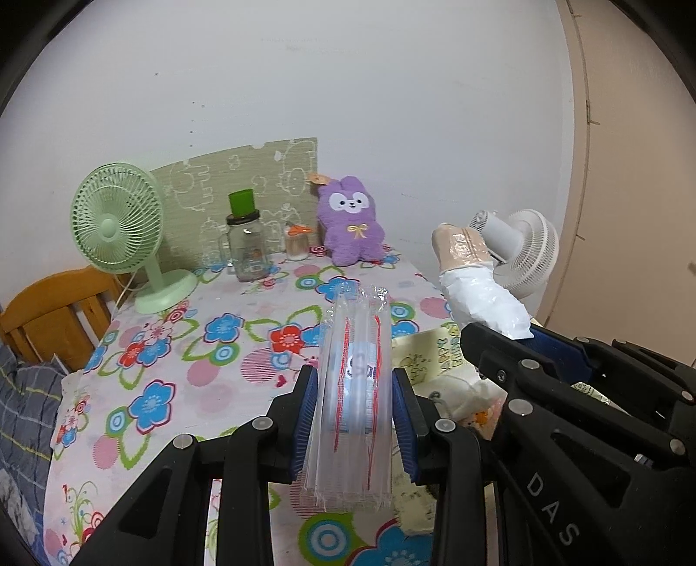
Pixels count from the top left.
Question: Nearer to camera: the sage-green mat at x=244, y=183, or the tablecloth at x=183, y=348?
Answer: The tablecloth

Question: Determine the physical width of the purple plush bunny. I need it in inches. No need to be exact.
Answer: 5 in

